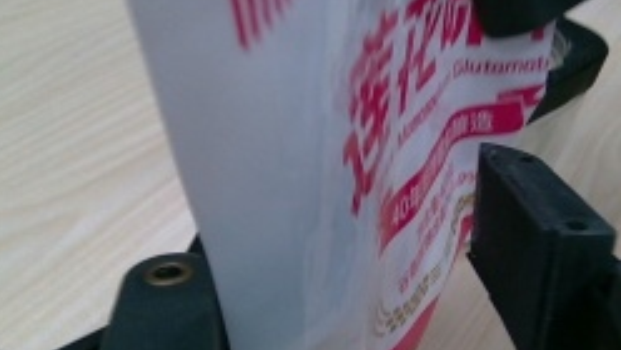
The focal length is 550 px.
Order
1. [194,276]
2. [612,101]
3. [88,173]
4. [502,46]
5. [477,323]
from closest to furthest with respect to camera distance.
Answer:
[194,276] < [502,46] < [477,323] < [88,173] < [612,101]

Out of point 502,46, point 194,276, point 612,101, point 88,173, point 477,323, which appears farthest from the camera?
point 612,101

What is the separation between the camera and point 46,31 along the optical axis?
1.170 feet

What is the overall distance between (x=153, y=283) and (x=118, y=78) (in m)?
0.270

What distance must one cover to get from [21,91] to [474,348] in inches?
10.52

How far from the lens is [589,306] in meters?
0.076

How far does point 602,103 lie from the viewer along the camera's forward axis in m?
0.319

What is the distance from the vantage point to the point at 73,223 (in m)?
0.238

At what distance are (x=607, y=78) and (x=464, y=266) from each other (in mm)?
202

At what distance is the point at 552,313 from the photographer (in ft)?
0.250

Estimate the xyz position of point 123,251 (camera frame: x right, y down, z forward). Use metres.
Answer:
(-0.076, 0.031, 0.228)

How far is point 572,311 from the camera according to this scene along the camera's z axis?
0.076m

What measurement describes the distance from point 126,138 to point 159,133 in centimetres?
1.6

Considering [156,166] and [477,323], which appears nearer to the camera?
[477,323]

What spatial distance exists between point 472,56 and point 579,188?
6.79 inches

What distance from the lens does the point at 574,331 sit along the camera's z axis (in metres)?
0.078

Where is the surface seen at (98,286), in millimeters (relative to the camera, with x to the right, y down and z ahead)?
(-81, 43, 215)

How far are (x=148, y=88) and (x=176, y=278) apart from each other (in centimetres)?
25.7

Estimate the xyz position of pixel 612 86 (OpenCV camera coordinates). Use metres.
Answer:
(0.194, -0.057, 0.336)

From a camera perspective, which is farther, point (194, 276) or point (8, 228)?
point (8, 228)

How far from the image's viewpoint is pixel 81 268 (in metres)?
0.221

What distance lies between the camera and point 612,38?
0.384m

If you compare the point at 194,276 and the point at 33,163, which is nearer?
the point at 194,276
